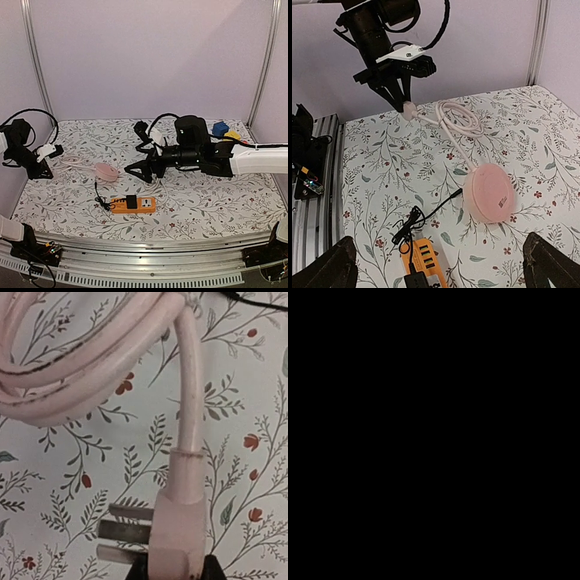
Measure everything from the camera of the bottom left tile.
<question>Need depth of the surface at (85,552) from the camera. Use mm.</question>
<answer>234</answer>
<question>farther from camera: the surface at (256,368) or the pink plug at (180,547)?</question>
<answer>surface at (256,368)</answer>
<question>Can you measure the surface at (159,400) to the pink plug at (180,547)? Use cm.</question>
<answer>14.7</answer>
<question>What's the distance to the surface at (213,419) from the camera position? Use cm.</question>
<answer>21.0</answer>
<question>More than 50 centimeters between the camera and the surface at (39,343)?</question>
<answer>No</answer>
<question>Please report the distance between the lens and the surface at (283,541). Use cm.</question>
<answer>21.1</answer>
